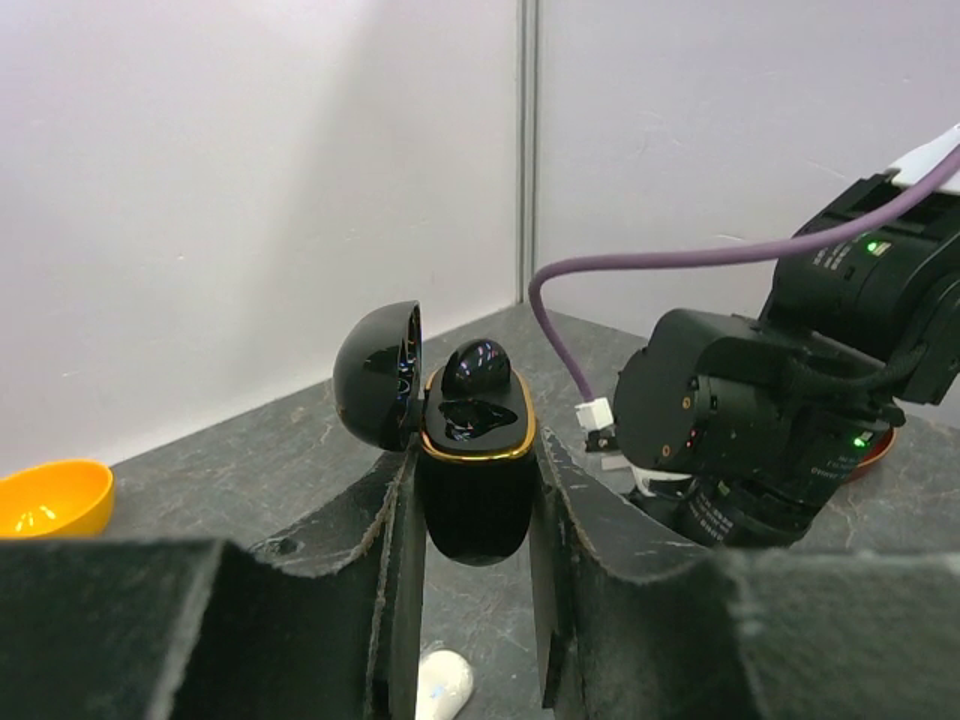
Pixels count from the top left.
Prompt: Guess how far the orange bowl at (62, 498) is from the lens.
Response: Approximately 52.6 centimeters.

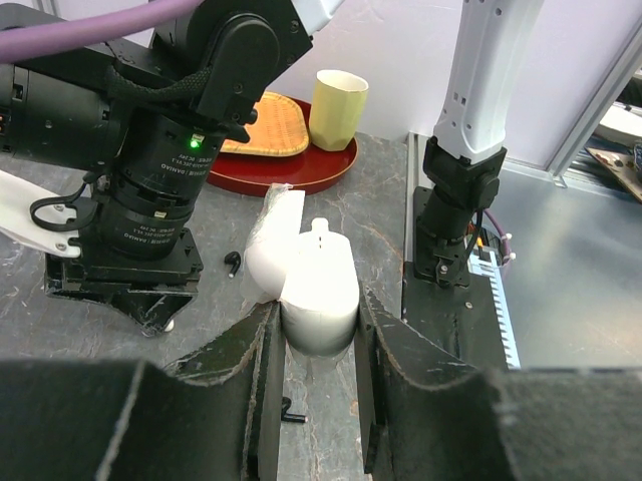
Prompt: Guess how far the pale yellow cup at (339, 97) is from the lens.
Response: Approximately 58.8 centimeters.

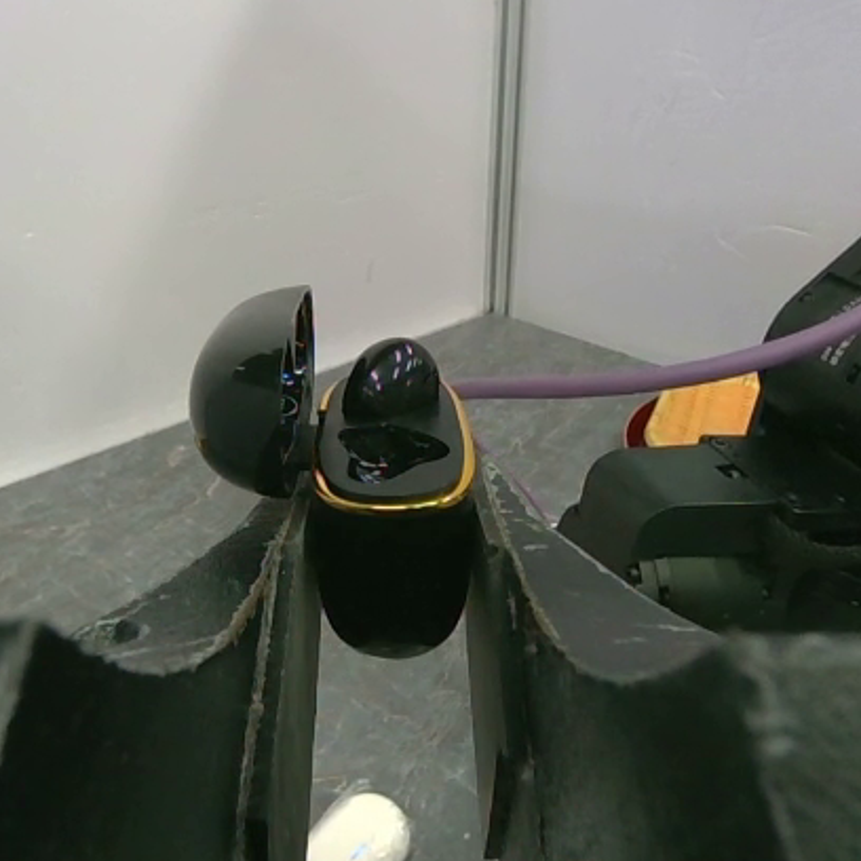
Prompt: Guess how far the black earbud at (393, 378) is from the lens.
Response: Approximately 12.9 centimeters.

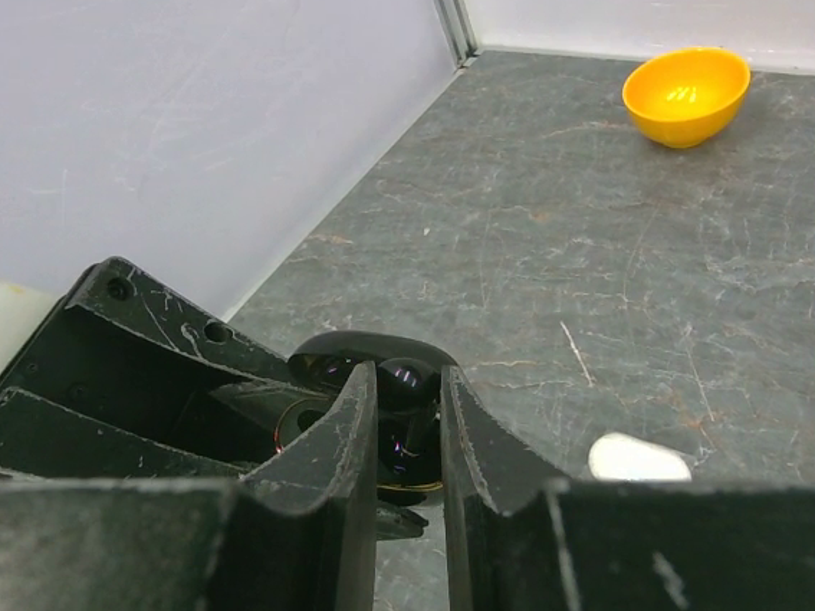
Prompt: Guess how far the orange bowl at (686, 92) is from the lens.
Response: Approximately 56.9 centimeters.

